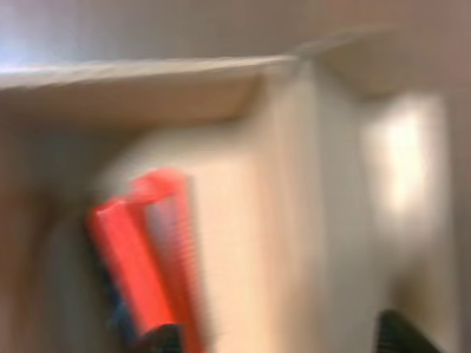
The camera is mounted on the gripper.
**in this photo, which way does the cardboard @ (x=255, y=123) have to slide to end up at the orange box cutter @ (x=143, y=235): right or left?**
Left

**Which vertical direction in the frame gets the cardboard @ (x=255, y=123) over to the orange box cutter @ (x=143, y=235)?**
Down

